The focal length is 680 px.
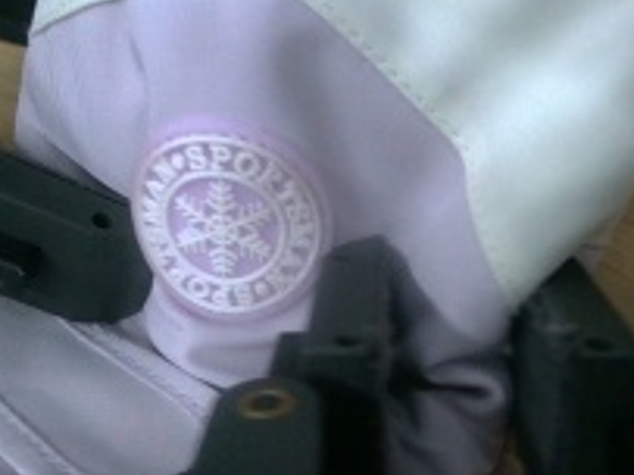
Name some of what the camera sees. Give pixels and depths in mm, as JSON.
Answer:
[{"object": "fabric", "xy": [341, 20], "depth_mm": 95}, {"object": "round snowflake logo", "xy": [232, 226], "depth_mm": 92}]

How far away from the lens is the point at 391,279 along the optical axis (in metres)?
0.09

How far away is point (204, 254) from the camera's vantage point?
0.09 metres

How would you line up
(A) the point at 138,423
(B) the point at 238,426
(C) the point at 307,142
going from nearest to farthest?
(B) the point at 238,426
(C) the point at 307,142
(A) the point at 138,423

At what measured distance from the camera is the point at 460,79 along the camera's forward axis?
82 millimetres

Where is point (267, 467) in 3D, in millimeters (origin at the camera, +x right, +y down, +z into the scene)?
(-4, 21, 61)

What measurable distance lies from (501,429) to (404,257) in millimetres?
28

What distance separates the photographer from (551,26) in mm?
78

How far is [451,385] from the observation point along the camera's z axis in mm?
92

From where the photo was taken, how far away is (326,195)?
0.294ft

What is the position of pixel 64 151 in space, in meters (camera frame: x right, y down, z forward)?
(-0.039, -0.013, 0.111)

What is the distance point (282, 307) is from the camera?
0.10 m

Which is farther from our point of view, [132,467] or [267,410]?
[132,467]

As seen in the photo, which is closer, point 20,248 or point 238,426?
point 238,426

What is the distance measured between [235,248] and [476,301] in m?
0.03

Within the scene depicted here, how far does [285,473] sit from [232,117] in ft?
0.18

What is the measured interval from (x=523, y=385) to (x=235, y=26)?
6.2 cm

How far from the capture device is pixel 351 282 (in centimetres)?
8.5
